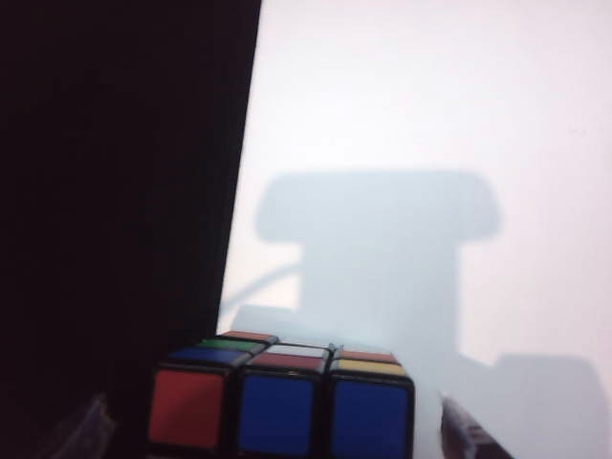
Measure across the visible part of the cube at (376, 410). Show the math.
Actual span ≈ 1.7 cm
Opposite edges: (330, 408), (413, 412)
Apparent span = √((413 - 330)² + (412 - 408)²) = 83 px
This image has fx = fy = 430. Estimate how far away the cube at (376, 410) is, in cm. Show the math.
Depth = focal length × actual span / apparent span = 430 × 1.7 / 83 = 8.8 cm
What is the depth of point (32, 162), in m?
0.171
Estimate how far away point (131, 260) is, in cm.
16.1
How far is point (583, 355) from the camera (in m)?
0.142
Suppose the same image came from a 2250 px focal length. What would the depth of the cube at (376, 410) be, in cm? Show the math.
Depth = focal length × actual span / apparent span = 2250 × 1.7 / 83 = 46.1 cm
